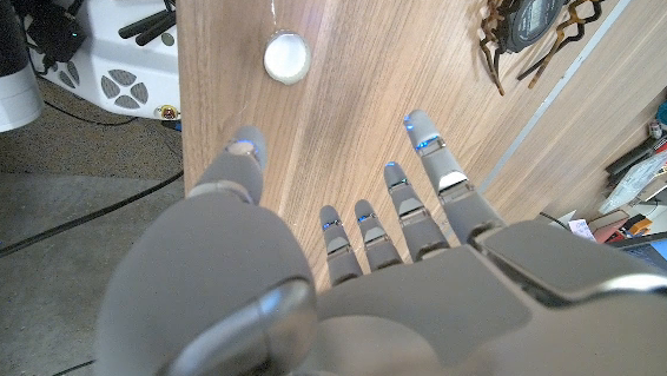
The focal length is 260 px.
point [302, 93] range from camera: 26.4 cm
point [375, 120] range from camera: 31.1 cm
point [487, 140] range from camera: 39.5 cm
point [104, 169] range from camera: 111.6 cm
point [314, 97] range from camera: 27.0 cm
point [494, 149] range from camera: 41.3 cm
measured depth of point [499, 24]: 26.4 cm
